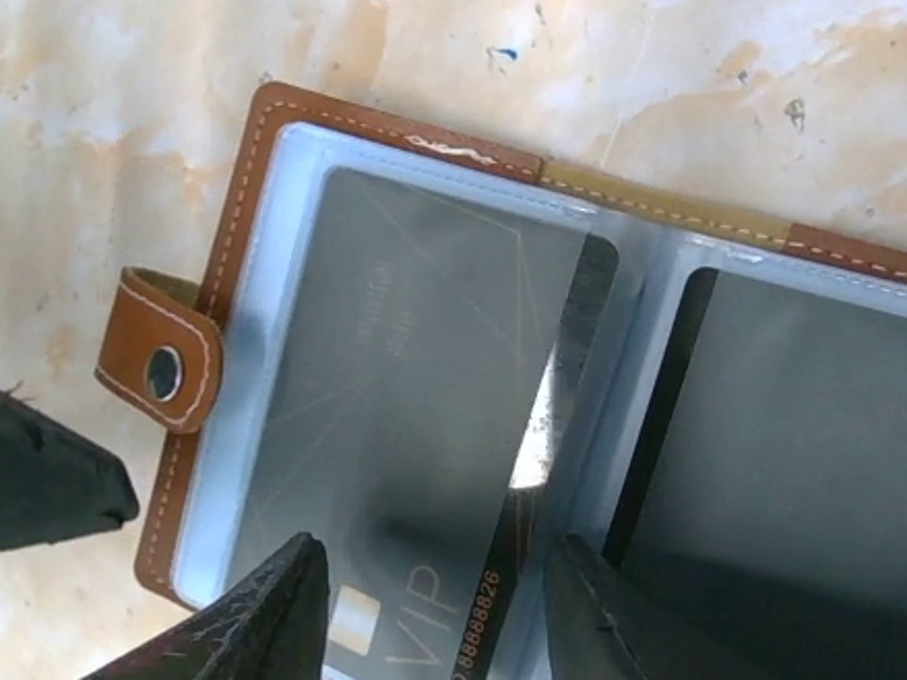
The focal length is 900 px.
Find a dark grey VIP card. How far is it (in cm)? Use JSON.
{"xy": [453, 292], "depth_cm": 15.2}
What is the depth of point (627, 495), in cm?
14.1
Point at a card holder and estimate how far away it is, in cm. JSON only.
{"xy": [879, 443], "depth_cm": 12.1}
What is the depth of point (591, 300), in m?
0.14
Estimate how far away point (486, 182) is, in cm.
15.1
